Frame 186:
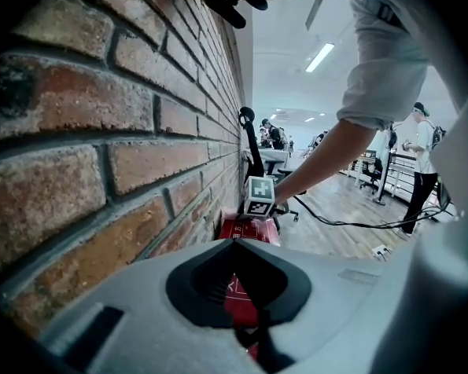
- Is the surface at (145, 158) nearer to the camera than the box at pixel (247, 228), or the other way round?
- the surface at (145, 158)
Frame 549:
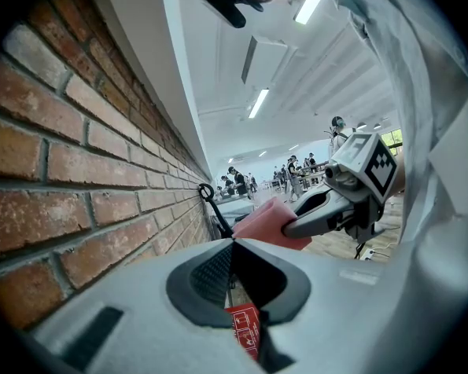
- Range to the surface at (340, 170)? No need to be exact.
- approx. 149 mm
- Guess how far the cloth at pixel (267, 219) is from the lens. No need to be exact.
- approx. 166 mm
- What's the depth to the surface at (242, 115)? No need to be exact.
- approx. 3126 mm
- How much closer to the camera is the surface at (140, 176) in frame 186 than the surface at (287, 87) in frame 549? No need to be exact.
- 2349 mm
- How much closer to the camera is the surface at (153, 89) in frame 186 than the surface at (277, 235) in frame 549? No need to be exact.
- 76 mm
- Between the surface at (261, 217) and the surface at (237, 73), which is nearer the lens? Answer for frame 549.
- the surface at (261, 217)
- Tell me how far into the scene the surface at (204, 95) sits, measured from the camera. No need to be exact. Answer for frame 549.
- approx. 2158 mm
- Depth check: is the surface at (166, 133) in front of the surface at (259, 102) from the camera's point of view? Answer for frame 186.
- yes
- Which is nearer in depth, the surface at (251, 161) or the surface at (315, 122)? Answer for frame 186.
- the surface at (251, 161)
